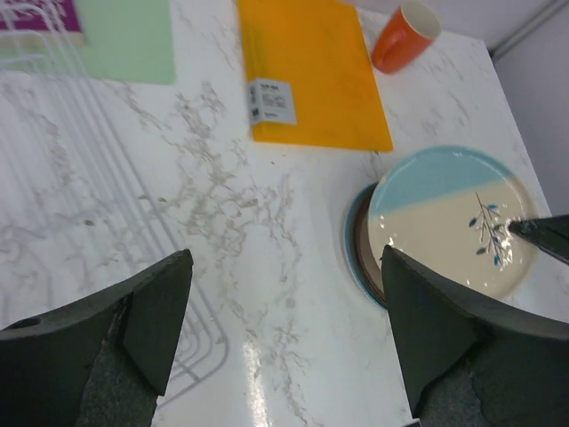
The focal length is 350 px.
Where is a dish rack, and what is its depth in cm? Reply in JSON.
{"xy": [82, 224], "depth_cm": 36.5}
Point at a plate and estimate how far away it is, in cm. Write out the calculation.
Pixel: (445, 206)
Edges: (375, 192), (509, 231)
Apparent size = √((509 − 375)² + (231 − 192)²) = 140 px
True size ≈ 17.2 cm
Depth = focal length × true size ÷ apparent size = 350 × 17.2 ÷ 140 = 43.0 cm
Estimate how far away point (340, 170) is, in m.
0.521
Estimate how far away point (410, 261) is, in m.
0.124
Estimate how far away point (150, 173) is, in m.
0.411
